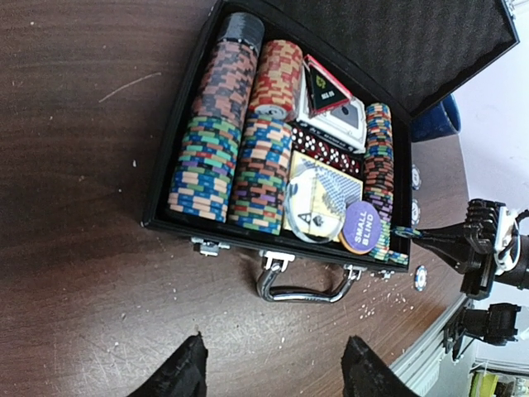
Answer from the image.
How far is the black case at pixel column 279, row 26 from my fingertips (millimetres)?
249
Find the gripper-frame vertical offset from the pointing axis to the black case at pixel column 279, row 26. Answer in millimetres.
up: 146
